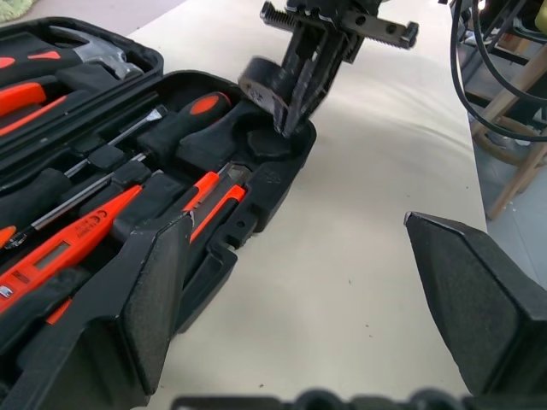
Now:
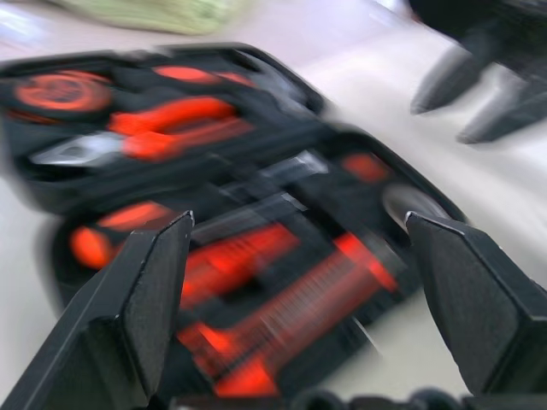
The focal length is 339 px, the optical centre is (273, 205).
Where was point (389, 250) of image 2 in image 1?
[249, 174]
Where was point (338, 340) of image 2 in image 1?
[213, 267]
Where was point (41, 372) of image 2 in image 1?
on the gripper
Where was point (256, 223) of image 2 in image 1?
[110, 191]
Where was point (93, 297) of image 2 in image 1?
on the gripper
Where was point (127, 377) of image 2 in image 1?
on the gripper
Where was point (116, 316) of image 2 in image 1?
on the gripper
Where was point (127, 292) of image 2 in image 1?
on the gripper
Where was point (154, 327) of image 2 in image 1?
on the gripper
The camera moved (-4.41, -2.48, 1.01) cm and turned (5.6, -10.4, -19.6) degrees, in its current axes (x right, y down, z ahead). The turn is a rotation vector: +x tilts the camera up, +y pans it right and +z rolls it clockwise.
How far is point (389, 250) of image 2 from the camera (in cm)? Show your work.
In image 1: (249, 174)
Lens distortion: small
Without the rotation = (249, 174) rotated by (-5.6, 10.4, 19.6) degrees = (316, 211)
Parallax in x = 316 - 389 = -73 px
Pixels from centre = 316 - 273 = 43 px
Depth = (focal length · move right - pixels from centre · move ahead) / parallax = (339 · (-4.41) - 43 · 1.01) / (-73) = (-1494.99 - 43.43) / (-73) = -1538.42 / (-73) = 21.1 cm
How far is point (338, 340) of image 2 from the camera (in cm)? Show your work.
In image 1: (213, 267)
Lens distortion: small
Without the rotation = (213, 267) rotated by (-5.6, 10.4, 19.6) degrees = (251, 286)
Parallax in x = 251 - 338 = -87 px
Pixels from centre = 251 - 273 = -22 px
Depth = (focal length · move right - pixels from centre · move ahead) / parallax = (339 · (-4.41) - (-22) · 1.01) / (-87) = (-1494.99 - (-22.22)) / (-87) = -1472.77 / (-87) = 16.9 cm
